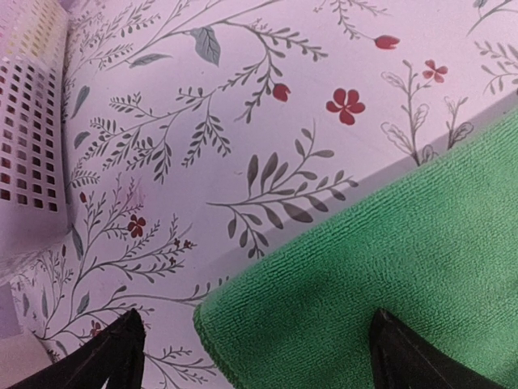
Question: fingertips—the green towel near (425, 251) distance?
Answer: Around 68 mm to the green towel near (425, 251).

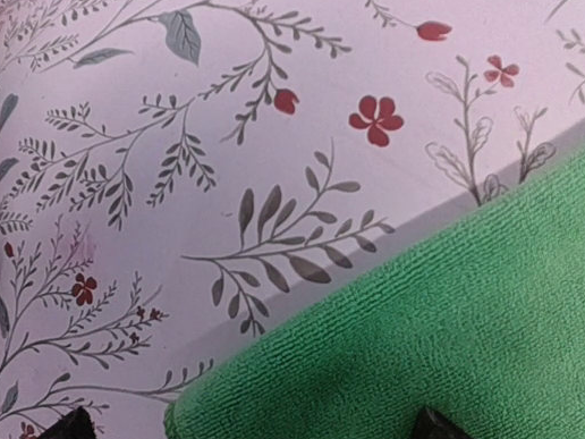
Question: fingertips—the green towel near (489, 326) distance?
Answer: Around 68 mm to the green towel near (489, 326).

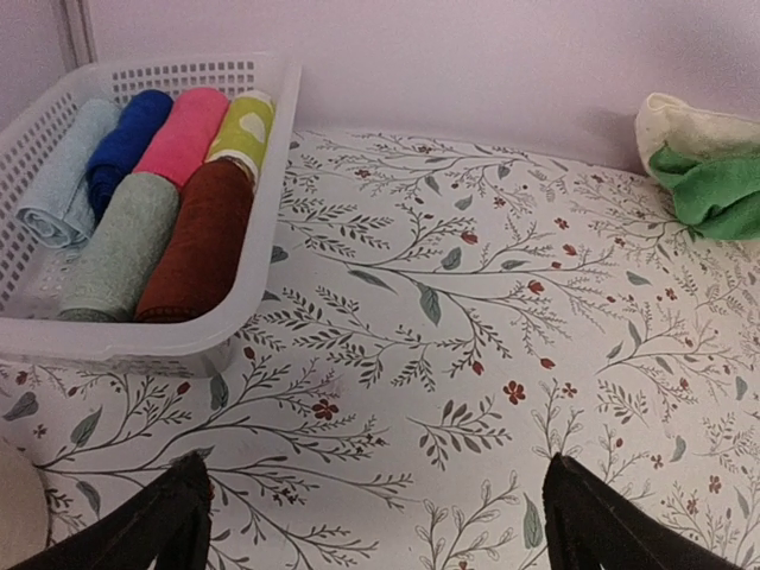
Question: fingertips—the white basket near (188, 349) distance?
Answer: Around 91 mm to the white basket near (188, 349).

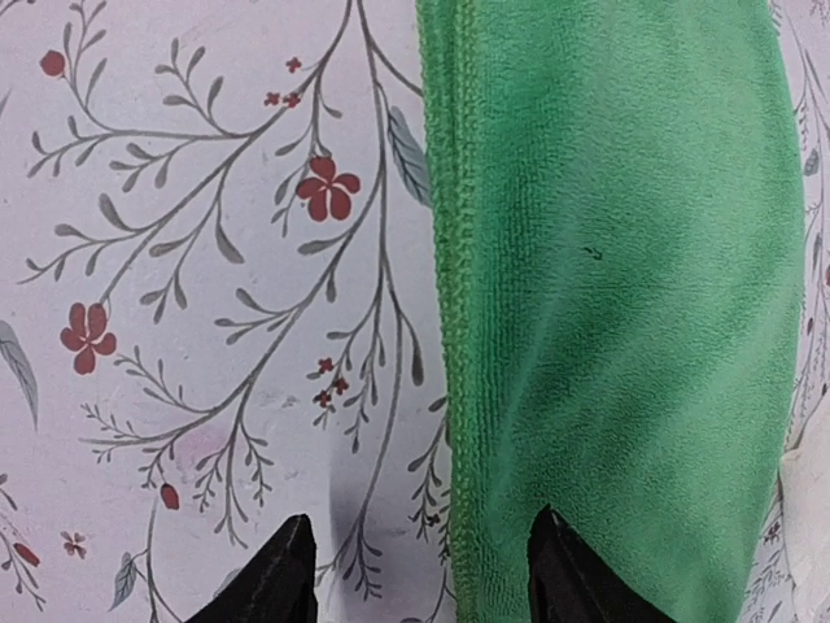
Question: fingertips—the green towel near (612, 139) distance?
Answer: Around 115 mm to the green towel near (612, 139).

